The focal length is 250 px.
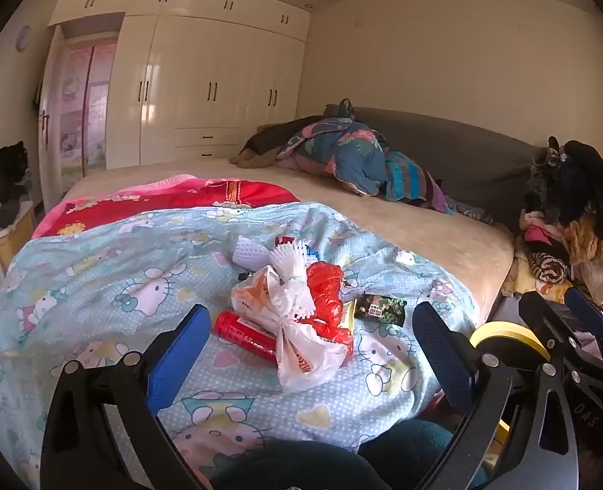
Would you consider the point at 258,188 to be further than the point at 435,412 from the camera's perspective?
Yes

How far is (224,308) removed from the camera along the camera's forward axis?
0.34 m

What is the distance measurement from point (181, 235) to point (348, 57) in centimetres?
279.2

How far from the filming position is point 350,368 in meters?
0.27

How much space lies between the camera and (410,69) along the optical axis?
1.69m

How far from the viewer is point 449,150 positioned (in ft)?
4.75

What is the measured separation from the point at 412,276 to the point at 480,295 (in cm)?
25.4

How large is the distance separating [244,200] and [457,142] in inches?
60.86

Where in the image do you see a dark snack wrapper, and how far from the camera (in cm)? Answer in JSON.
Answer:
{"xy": [380, 308], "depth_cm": 34.7}

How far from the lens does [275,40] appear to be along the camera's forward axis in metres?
2.34

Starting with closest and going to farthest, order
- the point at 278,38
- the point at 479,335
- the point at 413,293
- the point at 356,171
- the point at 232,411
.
1. the point at 232,411
2. the point at 479,335
3. the point at 413,293
4. the point at 356,171
5. the point at 278,38

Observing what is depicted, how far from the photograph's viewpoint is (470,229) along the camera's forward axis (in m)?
0.96

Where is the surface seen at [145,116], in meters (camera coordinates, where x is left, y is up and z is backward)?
(1.640, 1.328, -1.951)

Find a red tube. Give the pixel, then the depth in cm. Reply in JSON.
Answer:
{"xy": [244, 334], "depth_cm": 27.7}

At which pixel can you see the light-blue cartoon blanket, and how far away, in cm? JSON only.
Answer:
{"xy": [107, 291], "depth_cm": 29.7}

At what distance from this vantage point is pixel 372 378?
267 mm

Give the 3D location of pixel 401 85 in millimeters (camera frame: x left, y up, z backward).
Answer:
(-920, 1476, -1808)

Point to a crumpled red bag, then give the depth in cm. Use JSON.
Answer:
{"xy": [327, 295], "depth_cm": 29.7}

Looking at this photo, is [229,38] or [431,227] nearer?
[431,227]

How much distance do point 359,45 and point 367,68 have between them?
1.163ft

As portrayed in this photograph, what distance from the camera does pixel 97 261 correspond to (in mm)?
356
